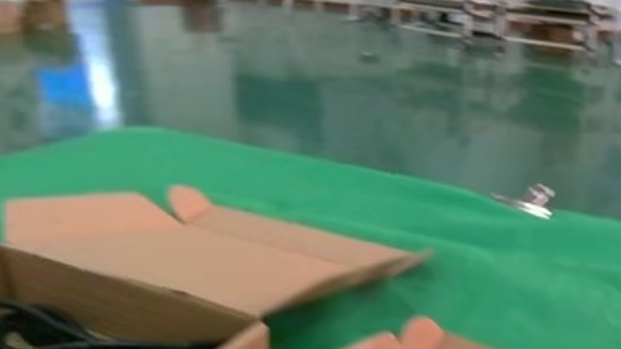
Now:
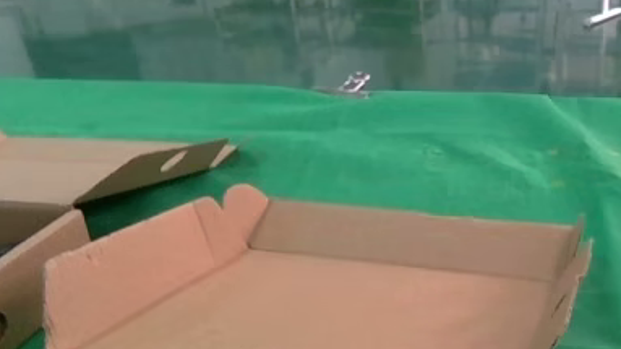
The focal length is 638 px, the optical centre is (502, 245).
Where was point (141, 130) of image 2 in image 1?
[327, 217]
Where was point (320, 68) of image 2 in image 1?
[478, 137]
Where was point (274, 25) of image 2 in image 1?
[445, 91]
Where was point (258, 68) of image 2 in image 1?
[425, 132]
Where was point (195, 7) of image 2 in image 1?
[379, 66]
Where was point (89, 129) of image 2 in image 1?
[281, 207]
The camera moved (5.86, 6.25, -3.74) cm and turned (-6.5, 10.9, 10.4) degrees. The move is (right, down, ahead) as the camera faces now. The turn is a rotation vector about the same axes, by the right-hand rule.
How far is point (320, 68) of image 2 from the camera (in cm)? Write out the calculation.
In image 1: (478, 137)
Lens distortion: small
Without the rotation = (478, 137) rotated by (6.5, -10.9, -10.4) degrees = (325, 75)
Parallax in y = 75 - 68 = 7 px, too small to triangulate
Depth by eye ≈ 325.3 cm
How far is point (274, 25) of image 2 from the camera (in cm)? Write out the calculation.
In image 1: (445, 91)
Lens distortion: small
Without the rotation = (445, 91) rotated by (6.5, -10.9, -10.4) degrees = (279, 29)
Parallax in x = 279 - 274 = 5 px, too small to triangulate
Depth by eye ≈ 393.2 cm
